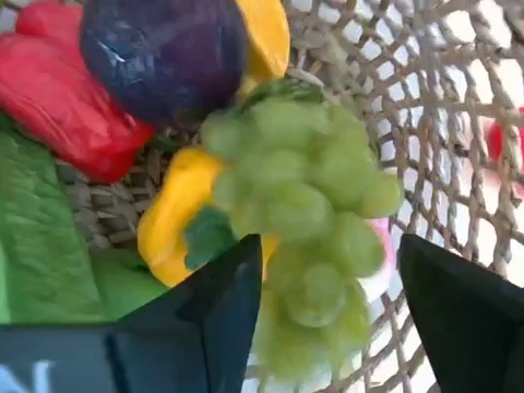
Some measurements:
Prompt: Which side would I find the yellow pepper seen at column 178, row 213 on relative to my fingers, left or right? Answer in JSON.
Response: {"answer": "left"}

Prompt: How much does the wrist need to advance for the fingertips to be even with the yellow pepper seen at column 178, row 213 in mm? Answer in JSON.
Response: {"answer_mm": 27}

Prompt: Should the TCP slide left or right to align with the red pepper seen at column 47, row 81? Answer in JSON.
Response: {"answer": "left"}

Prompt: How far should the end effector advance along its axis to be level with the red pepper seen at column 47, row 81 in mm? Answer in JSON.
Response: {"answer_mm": 45}

